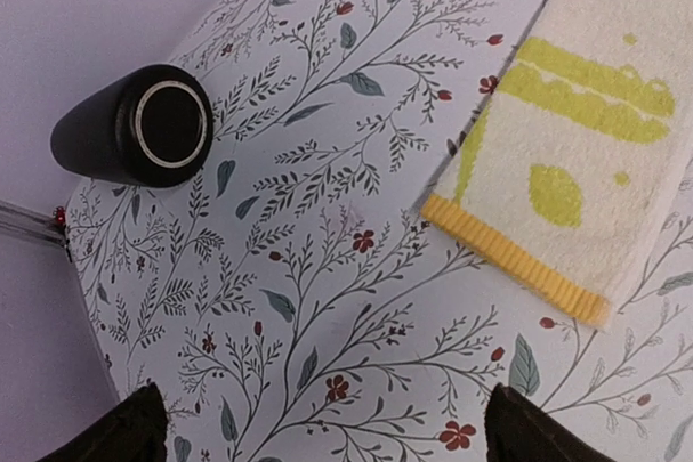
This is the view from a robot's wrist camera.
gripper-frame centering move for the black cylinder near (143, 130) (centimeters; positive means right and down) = -13, -3
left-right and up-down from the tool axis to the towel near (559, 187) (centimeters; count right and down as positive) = 13, -2
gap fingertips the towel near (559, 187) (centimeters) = 17
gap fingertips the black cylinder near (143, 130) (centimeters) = 24
